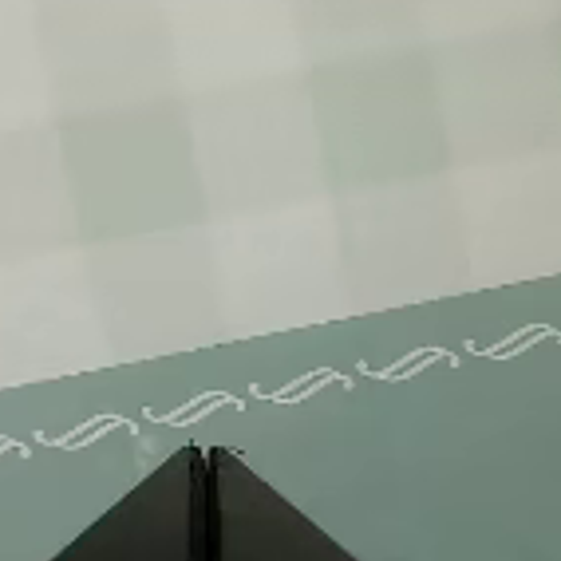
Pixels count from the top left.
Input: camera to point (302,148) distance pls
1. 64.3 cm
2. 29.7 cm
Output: 2
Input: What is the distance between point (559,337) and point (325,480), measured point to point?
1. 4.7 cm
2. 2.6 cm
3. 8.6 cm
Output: 3
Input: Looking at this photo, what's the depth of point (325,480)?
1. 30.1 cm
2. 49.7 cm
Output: 1
